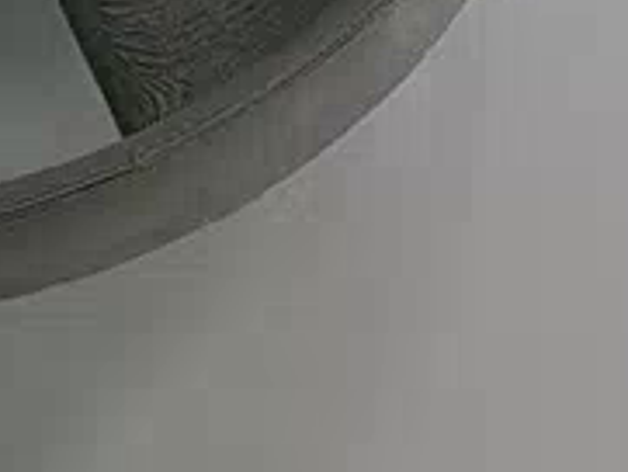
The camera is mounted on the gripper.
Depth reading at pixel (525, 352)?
The depth is 208 mm.

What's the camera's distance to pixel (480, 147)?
Around 219 mm.

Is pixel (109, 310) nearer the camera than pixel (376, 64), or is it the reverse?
It's pixel (376, 64).

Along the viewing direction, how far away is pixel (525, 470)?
I'd say 203 mm.

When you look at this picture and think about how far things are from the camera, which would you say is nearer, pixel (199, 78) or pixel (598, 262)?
It's pixel (199, 78).

